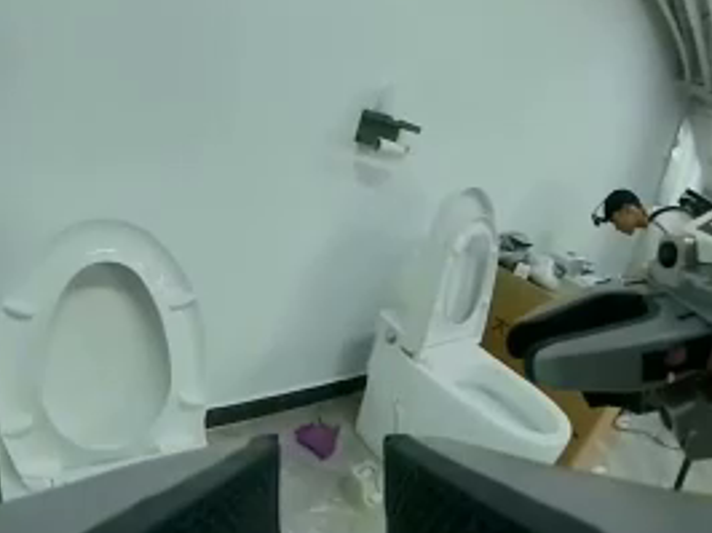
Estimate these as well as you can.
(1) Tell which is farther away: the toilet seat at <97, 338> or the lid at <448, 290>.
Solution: The lid
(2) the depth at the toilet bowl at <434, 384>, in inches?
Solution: 47.0 in
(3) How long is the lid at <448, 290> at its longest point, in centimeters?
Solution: 52.7 cm
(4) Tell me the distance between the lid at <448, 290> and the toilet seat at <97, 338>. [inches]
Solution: 40.2 in
